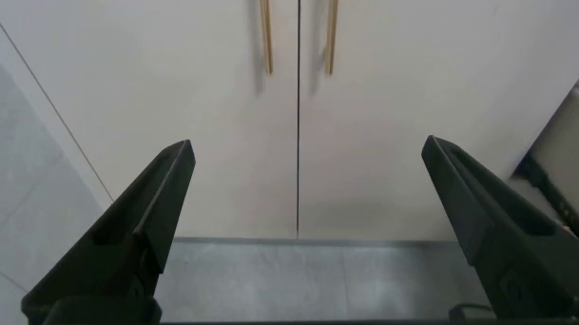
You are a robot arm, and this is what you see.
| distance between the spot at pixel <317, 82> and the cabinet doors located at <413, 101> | 0.139 m |
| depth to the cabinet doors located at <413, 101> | 0.436 m |
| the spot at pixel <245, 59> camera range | 0.395 m |
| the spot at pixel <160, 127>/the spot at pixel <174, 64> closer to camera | the spot at pixel <174, 64> |
